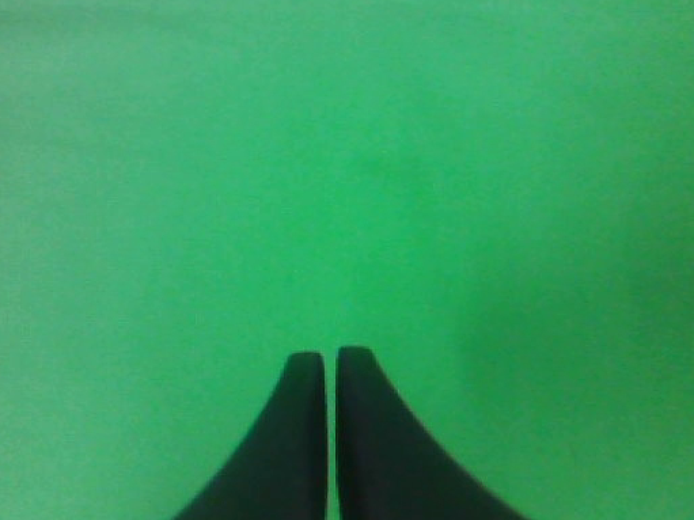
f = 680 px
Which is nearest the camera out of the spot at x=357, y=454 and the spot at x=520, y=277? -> spot at x=357, y=454
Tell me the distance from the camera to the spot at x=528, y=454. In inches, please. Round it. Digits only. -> 8
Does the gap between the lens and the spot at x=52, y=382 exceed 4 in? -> yes
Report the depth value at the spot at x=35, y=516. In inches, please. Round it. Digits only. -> 9
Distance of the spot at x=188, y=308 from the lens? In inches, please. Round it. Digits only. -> 9
